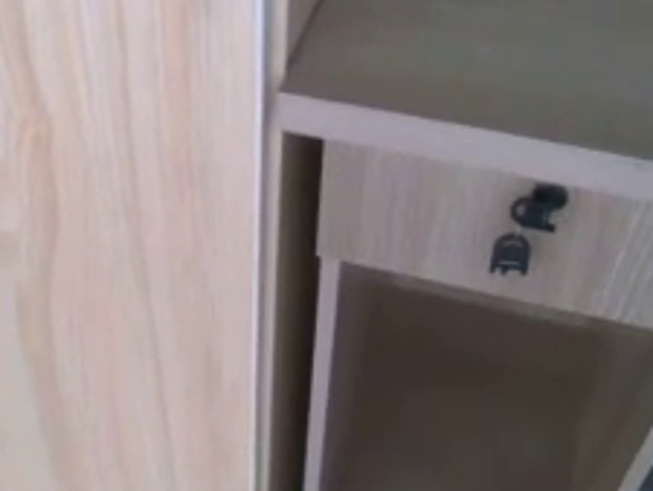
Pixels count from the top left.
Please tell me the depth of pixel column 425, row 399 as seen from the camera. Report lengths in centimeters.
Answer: Around 112.0 cm.
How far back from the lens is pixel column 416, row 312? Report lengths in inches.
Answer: Around 47.4 in.
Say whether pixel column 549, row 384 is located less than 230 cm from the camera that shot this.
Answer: Yes.
